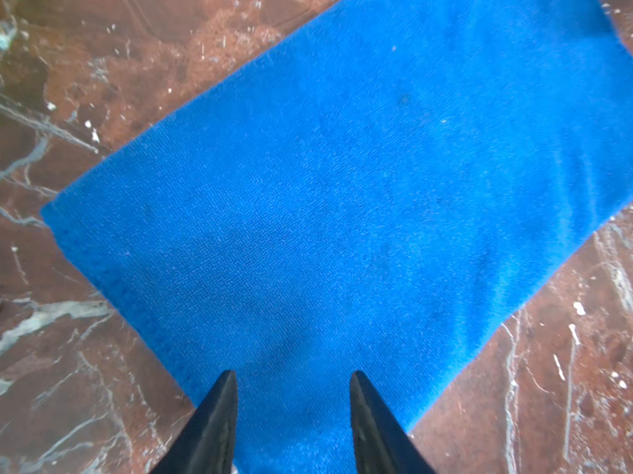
Q1. Relative to where the hand is now, is the blue towel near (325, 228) left or right?
A1. right

Q2. Along the approach vector, what's the offset from the TCP to the blue towel? Round it.
A2. around 0.05 m

Q3. In the end effector's frame, where vertically is the blue towel compared with the gripper's line of pointing? Round it.
A3. up 0.04 m

